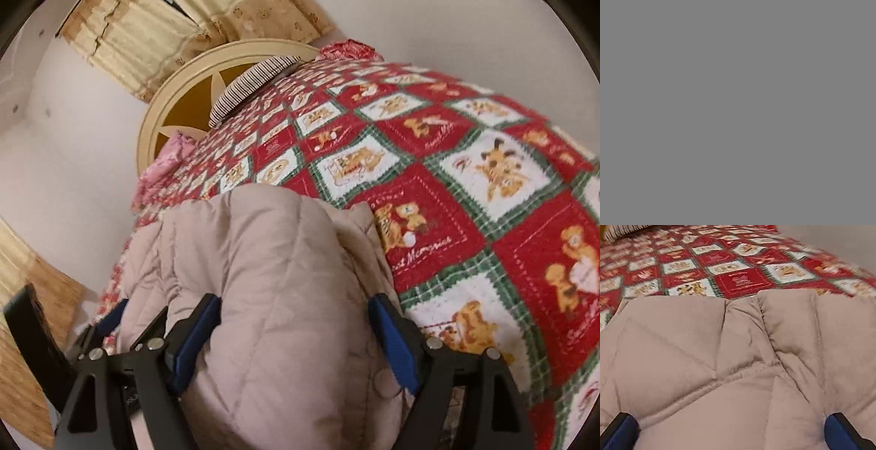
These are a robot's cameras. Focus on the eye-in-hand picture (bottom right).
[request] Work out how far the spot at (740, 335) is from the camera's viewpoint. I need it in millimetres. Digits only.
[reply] 137
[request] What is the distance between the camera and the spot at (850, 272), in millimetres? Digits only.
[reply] 442
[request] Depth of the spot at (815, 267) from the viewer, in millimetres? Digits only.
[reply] 452
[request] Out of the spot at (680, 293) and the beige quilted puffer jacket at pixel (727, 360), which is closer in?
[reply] beige quilted puffer jacket at pixel (727, 360)
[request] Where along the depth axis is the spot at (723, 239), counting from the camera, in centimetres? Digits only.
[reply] 66.7
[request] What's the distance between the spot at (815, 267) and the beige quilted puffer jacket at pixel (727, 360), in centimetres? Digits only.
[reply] 40.6
